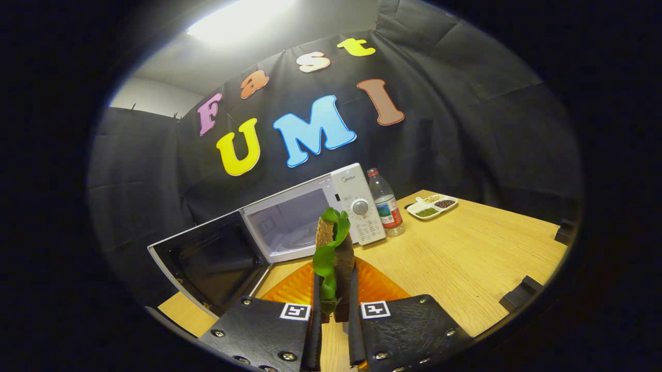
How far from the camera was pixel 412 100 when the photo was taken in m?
0.66

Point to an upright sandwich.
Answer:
(333, 253)

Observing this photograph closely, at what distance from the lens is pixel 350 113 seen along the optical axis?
0.69 metres

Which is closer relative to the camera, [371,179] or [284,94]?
[371,179]

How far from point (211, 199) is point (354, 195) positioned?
35.17 inches

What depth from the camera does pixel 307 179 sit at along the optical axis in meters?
0.76

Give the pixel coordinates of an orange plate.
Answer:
(377, 287)

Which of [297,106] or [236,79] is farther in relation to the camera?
[236,79]

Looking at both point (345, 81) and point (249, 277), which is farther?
point (345, 81)

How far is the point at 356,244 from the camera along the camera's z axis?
18.52 inches

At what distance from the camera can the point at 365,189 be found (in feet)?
1.34

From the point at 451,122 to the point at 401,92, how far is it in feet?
1.00

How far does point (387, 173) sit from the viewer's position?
2.405 feet

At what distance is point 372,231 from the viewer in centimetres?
43.1

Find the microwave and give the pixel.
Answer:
(289, 222)

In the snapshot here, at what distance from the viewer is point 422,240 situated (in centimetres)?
35.7

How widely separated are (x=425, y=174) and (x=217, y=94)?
4.905 feet

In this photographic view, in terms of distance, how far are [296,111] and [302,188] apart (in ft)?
1.79

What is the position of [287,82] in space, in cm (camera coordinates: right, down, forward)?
(-26.5, -70.7, 72.6)

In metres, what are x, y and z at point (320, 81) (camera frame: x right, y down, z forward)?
(-0.078, -0.666, 0.699)
